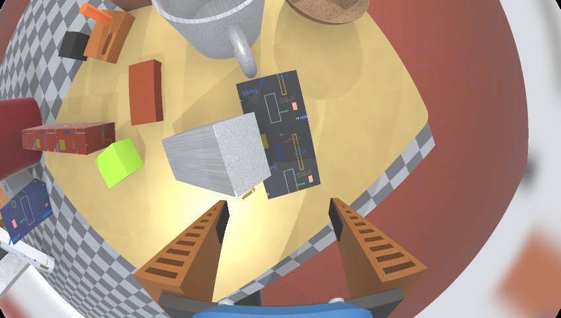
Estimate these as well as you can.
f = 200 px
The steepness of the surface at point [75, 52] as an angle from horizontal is 89°.
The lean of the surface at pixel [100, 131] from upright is 0°.
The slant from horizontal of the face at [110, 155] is 0°.
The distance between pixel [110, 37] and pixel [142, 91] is 0.095 m.
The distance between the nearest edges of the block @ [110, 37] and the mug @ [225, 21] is 0.082 m.
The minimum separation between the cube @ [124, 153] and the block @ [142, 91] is 0.023 m.
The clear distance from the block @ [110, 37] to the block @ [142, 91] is 0.037 m.
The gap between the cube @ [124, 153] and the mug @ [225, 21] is 0.130 m.
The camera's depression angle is 73°.
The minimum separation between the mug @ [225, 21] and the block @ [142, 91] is 0.041 m.
